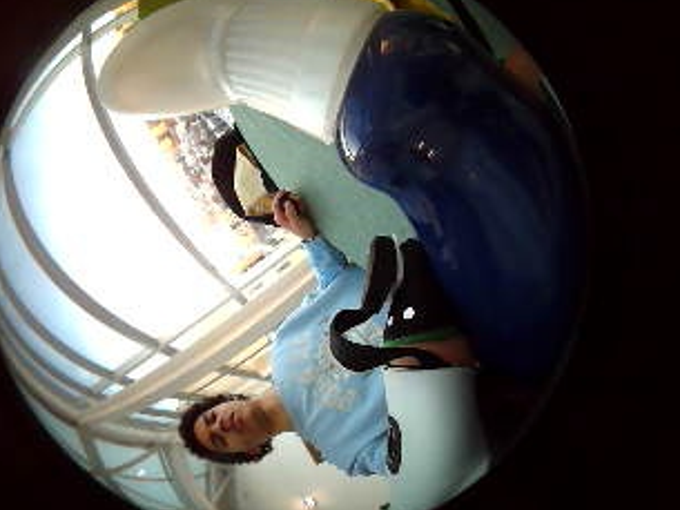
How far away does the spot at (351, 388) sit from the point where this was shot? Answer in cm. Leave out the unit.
34.0

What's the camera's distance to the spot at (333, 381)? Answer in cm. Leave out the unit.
35.9

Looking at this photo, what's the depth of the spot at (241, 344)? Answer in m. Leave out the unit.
1.306

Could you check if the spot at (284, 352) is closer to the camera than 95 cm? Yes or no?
Yes

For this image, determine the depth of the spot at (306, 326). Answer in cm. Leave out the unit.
45.3

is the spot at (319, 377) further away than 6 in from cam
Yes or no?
Yes

